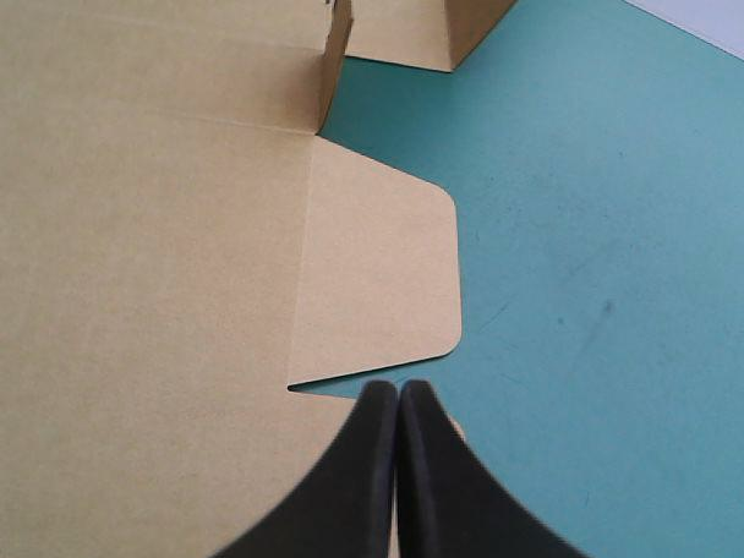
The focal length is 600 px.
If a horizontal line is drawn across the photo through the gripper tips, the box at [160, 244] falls above it.
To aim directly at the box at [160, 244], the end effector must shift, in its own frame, down.
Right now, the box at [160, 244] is 27 cm from the gripper tips.
